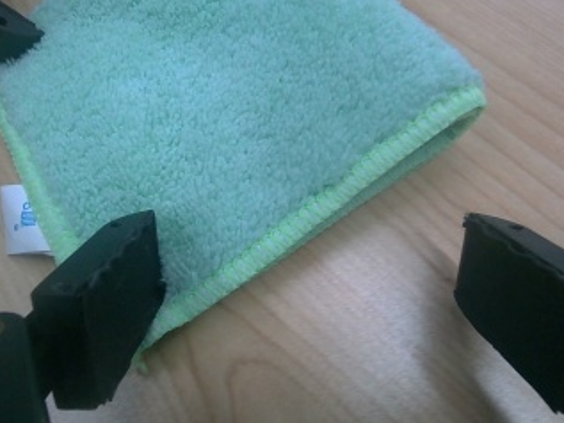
- line length the small white label at (22, 223) to the spot at pixel (132, 151): 4.3 cm
- the small white label at (22, 223) depth from viewpoint: 11.2 cm
- estimated 3D distance, the spot at pixel (244, 130) to the spot at pixel (262, 176): 1.4 cm
- the spot at pixel (347, 311) z distance from camera: 10.3 cm
- distance from the spot at pixel (226, 203) to the spot at pixel (322, 358): 4.6 cm
- camera-to-spot at pixel (322, 358) distance: 9.8 cm
- lens-to-spot at pixel (262, 176) distance: 9.5 cm
- d(the spot at pixel (267, 16), the spot at pixel (347, 311)): 8.5 cm
